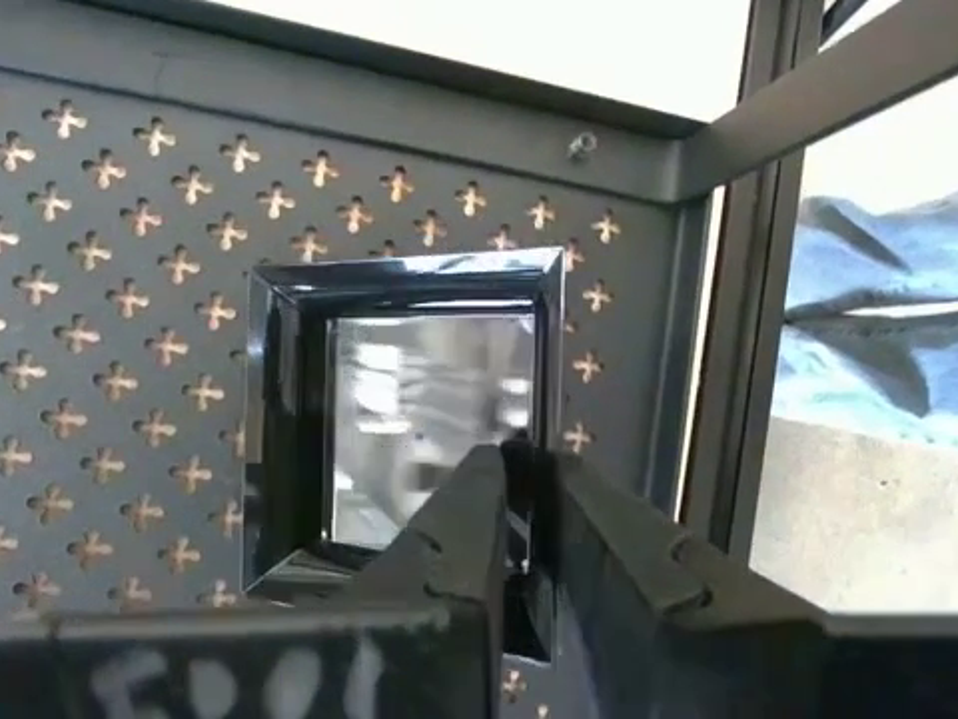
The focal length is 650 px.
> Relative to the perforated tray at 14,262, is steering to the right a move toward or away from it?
away from
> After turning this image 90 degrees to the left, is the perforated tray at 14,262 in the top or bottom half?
bottom
